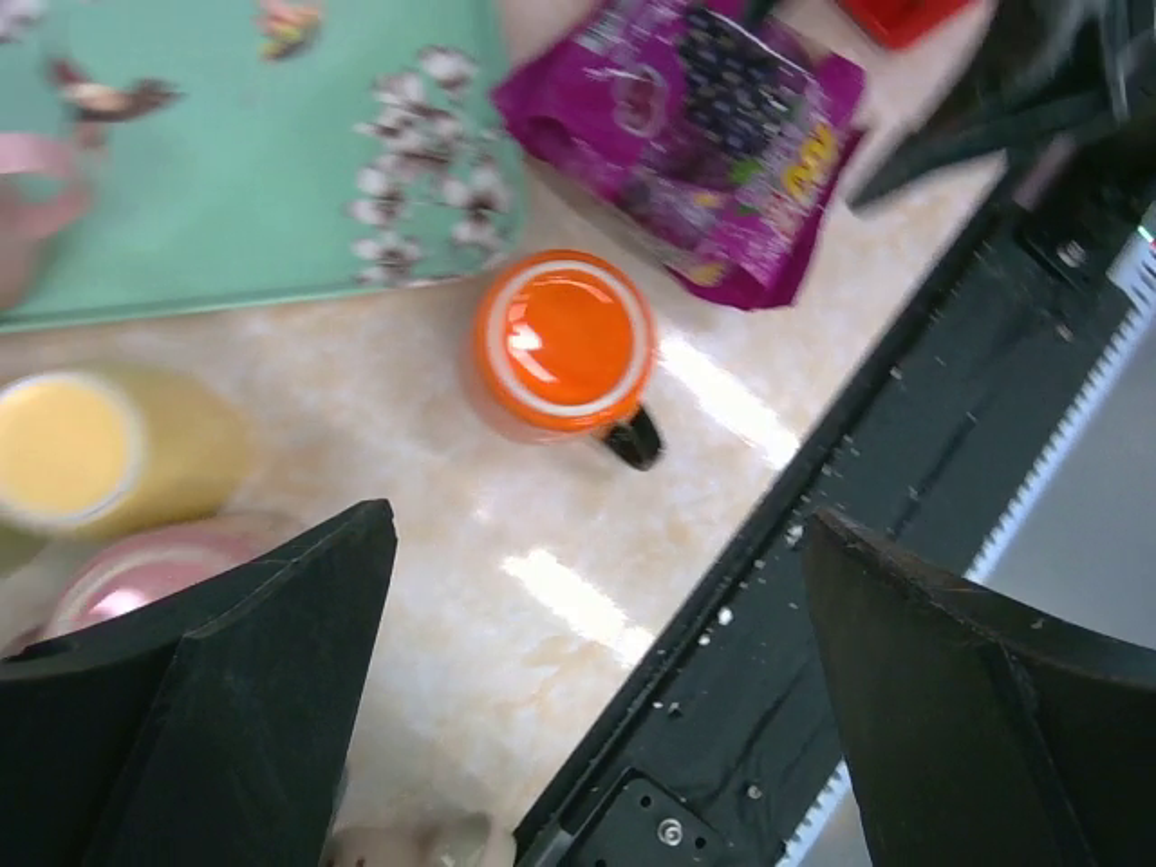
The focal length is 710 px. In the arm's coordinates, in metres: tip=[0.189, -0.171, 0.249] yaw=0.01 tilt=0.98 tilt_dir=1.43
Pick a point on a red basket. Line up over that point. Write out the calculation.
Red basket: pixel (893, 26)
Going straight down, the gripper lands at: (503, 510)
Error right in the picture ≈ 0.234 m
Error up in the picture ≈ 0.295 m
Picture right, in the arm's axes = (cos(yaw), sin(yaw)) = (cos(0.01), sin(0.01)) = (1.000, 0.010)
Picture up, in the arm's axes = (-sin(yaw), cos(yaw)) = (-0.010, 1.000)
Move = error right × picture right + error up × picture up = 0.234 × (1.000, 0.010) + 0.295 × (-0.010, 1.000) = (0.231, 0.297) m
New position = tip + move = (0.189, -0.171) + (0.231, 0.297) = (0.420, 0.126) m
Length of the move = √(0.231² + 0.297²) = 0.376 m
Lined up before the move (within 0.02 m)? 0.376 ≥ 0.02, so no
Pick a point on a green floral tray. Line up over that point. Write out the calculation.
Green floral tray: pixel (282, 152)
Going straight down, the gripper lands at: (503, 510)
Error right in the picture ≈ -0.118 m
Error up in the picture ≈ 0.187 m
Picture right, in the arm's axes = (cos(yaw), sin(yaw)) = (cos(0.01), sin(0.01)) = (1.000, 0.010)
Picture up, in the arm's axes = (-sin(yaw), cos(yaw)) = (-0.010, 1.000)
Move = error right × picture right + error up × picture up = -0.118 × (1.000, 0.010) + 0.187 × (-0.010, 1.000) = (-0.120, 0.186) m
New position = tip + move = (0.189, -0.171) + (-0.120, 0.186) = (0.069, 0.015) m
Length of the move = √((-0.120)² + 0.186²) = 0.221 m
Lined up before the move (within 0.02 m)? 0.221 ≥ 0.02, so no
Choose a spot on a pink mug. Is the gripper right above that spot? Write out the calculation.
Pink mug: pixel (29, 224)
Going straight down, the gripper lands at: (503, 510)
Error right in the picture ≈ -0.208 m
Error up in the picture ≈ 0.124 m
Picture right, in the arm's axes = (cos(yaw), sin(yaw)) = (cos(0.01), sin(0.01)) = (1.000, 0.010)
Picture up, in the arm's axes = (-sin(yaw), cos(yaw)) = (-0.010, 1.000)
Move = error right × picture right + error up × picture up = -0.208 × (1.000, 0.010) + 0.124 × (-0.010, 1.000) = (-0.209, 0.122) m
New position = tip + move = (0.189, -0.171) + (-0.209, 0.122) = (-0.020, -0.049) m
Length of the move = √((-0.209)² + 0.122²) = 0.242 m
Lined up (within 0.02 m)? 0.242 ≥ 0.02, so no
